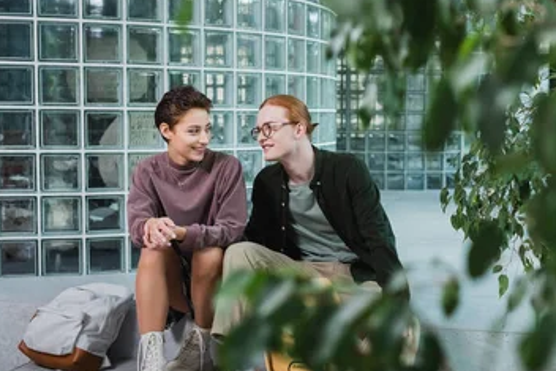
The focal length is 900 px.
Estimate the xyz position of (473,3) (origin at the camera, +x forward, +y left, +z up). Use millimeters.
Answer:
(1272, -276, 258)

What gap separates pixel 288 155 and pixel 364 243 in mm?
330

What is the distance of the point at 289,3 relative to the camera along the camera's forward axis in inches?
182

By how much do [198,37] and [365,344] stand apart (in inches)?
91.2

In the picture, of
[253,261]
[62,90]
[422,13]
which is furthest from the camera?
[62,90]

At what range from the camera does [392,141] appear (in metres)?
9.96

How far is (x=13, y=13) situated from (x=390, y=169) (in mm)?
6486

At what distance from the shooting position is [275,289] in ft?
1.88

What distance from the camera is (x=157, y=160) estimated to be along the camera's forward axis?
278cm

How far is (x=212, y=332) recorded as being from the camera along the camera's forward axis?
8.15ft

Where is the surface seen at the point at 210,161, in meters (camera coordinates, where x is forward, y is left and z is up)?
(2.78, 0.20, 0.07)

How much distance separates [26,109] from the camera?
155 inches

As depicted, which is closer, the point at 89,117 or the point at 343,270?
the point at 343,270

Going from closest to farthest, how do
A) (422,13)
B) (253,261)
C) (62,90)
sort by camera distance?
(422,13), (253,261), (62,90)

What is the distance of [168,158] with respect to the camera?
9.13ft

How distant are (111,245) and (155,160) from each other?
141 centimetres

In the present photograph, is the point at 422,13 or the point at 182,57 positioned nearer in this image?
the point at 422,13

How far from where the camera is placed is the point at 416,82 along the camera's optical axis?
970 cm

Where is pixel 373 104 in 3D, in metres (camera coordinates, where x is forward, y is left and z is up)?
(0.77, -0.08, 0.07)

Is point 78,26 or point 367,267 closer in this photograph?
point 367,267

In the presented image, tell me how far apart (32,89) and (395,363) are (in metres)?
3.59

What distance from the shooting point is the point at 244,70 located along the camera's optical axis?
4.39 metres

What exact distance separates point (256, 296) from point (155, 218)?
2.04 meters
